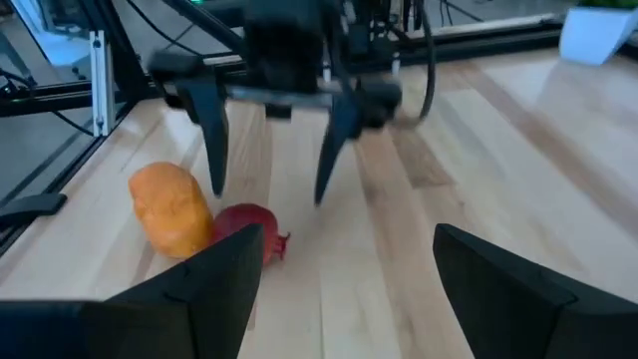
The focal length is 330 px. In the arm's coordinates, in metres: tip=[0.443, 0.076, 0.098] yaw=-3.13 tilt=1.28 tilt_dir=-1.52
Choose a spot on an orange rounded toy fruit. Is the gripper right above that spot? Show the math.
Orange rounded toy fruit: at (169, 200)
Spot straight below the gripper: below the picture
Offset right in the picture ~ -0.126 m
Offset up in the picture ~ 0.098 m
Picture right, in the arm's axes = (cos(yaw), sin(yaw)) = (cos(-3.13), sin(-3.13)) = (-1.000, -0.012)
Picture up, in the arm's axes = (-sin(yaw), cos(yaw)) = (0.012, -1.000)
Move = offset right * picture right + offset up * picture up = -0.126 * (-1.000, -0.012) + 0.098 * (0.012, -1.000) = (0.127, -0.096) m
Goal = tip + move = (0.443, 0.076) + (0.127, -0.096) = (0.570, -0.020) m
Length of the move = sqrt(0.127**2 + (-0.096)**2) = 0.159 m
Lined up (within 0.02 m)? 0.159 >= 0.02, so no
